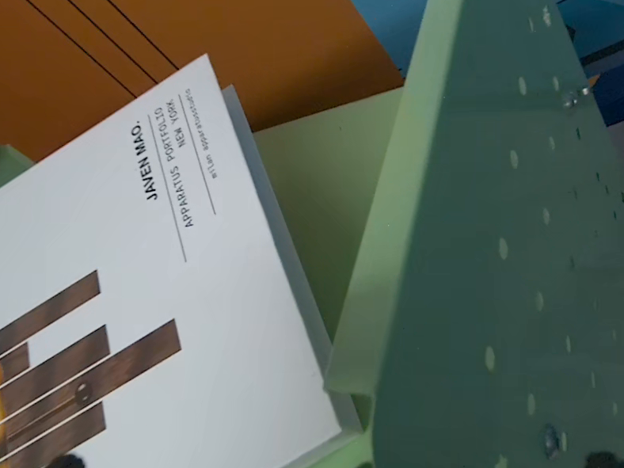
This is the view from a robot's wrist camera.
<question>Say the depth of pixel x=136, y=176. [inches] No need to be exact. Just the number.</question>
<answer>9</answer>
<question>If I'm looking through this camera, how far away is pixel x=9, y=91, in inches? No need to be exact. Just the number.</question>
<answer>25</answer>
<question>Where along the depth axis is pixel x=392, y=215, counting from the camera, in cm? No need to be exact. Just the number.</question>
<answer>12</answer>
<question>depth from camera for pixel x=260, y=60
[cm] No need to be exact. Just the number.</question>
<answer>54</answer>
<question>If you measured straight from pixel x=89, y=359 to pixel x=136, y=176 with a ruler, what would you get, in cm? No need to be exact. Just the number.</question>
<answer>7</answer>
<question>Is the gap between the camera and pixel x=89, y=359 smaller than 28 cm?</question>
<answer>Yes</answer>
